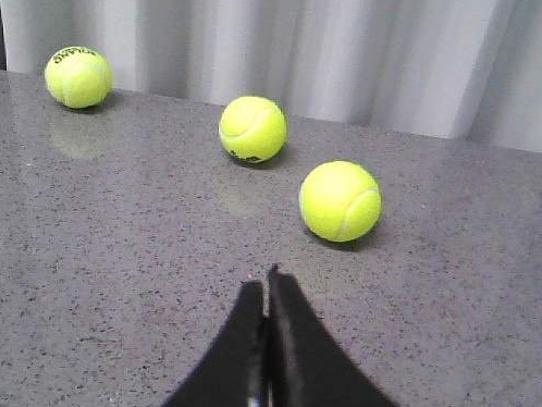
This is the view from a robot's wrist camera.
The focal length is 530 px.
For this image, is the camera closer to the surface at 40,88 or not, when compared with the surface at 490,275?
no
If I'm looking through this camera, how far away is the surface at 12,284? Roughly is fine. Say it as you would aloud.
fourteen inches
how far away is the surface at 347,359 from the camera in this shot
Roughly is fine. Say it as you would aloud.
three inches
Please report the distance between the lens and the surface at 86,263. Roughly is fine. Say it as you would aloud.
fifteen inches
Say the depth of the surface at 362,196. Roughly is fine. Say it as you would aloud.
seventeen inches
Tell me how far into the scene the surface at 126,264 sits, measured from the camera. Roughly is fine. Say it as you would aloud.
sixteen inches
